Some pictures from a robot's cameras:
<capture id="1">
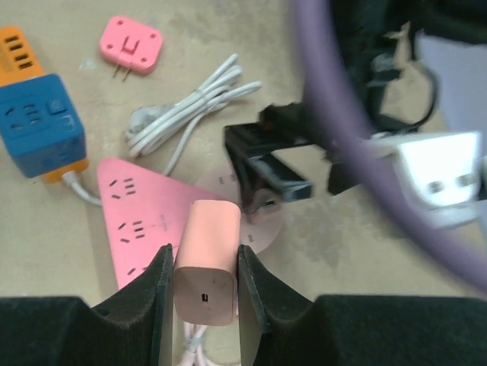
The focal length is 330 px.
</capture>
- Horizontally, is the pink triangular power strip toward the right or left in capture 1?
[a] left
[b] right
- a
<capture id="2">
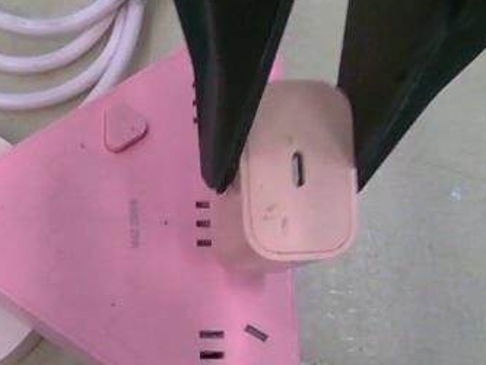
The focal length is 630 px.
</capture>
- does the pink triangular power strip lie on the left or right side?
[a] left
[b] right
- a
